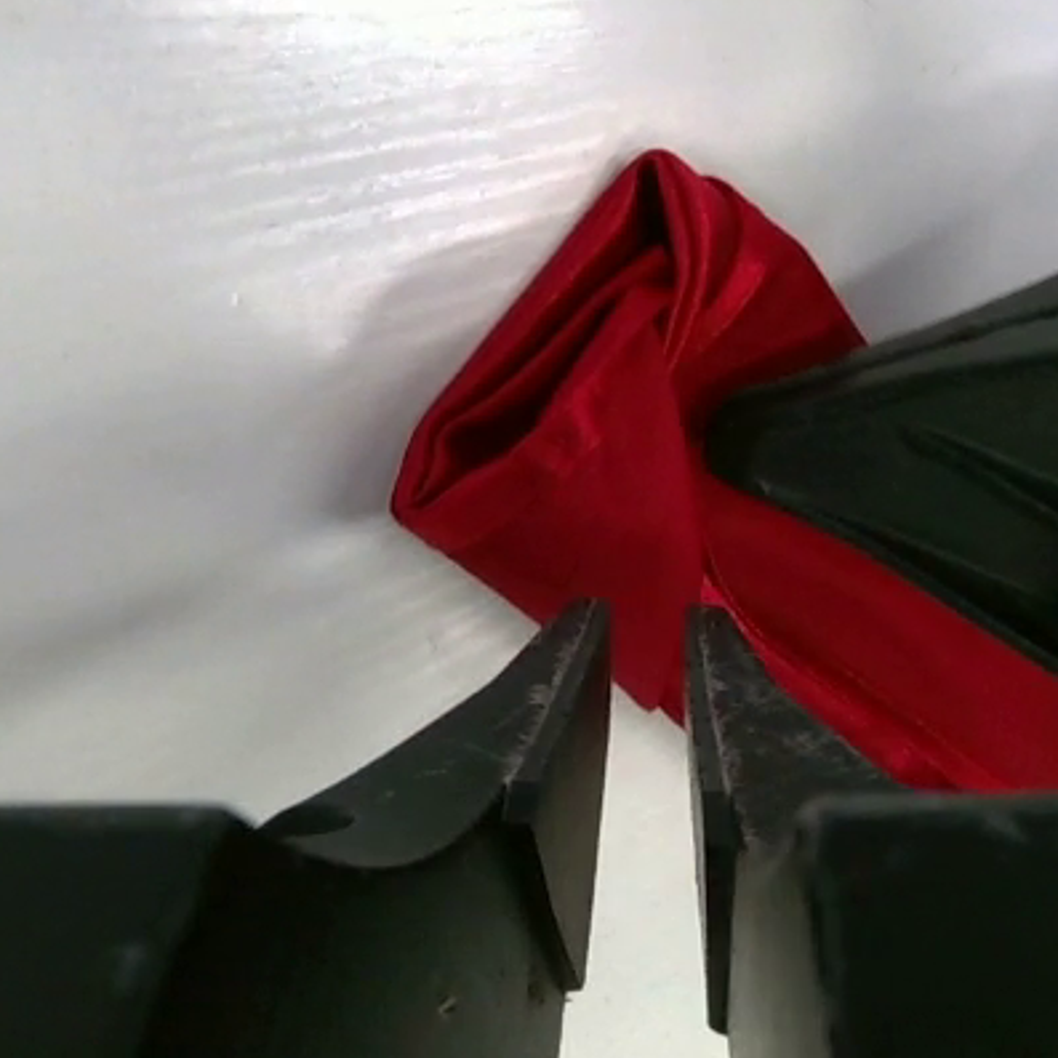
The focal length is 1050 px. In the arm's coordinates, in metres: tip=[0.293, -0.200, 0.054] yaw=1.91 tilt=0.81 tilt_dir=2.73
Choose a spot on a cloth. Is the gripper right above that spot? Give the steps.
Cloth: pixel (552, 470)
Where the gripper would land: (541, 552)
Offset right in the image ≈ 0.000 m
Offset up in the image ≈ 0.015 m
Image right, in the arm's axes = (cos(yaw), sin(yaw)) = (cos(1.91), sin(1.91)) = (-0.333, 0.943)
Image up, in the arm's axes = (-sin(yaw), cos(yaw)) = (-0.943, -0.333)
Move = offset right · image right + offset up · image up = 0.000 · (-0.333, 0.943) + 0.015 · (-0.943, -0.333) = (-0.014, -0.005) m
New position = tip + move = (0.293, -0.200) + (-0.014, -0.005) = (0.279, -0.205) m
Distance to move = √((-0.014)² + (-0.005)²) = 0.015 m
Lined up (within 0.02 m)? 0.015 < 0.02, so yes
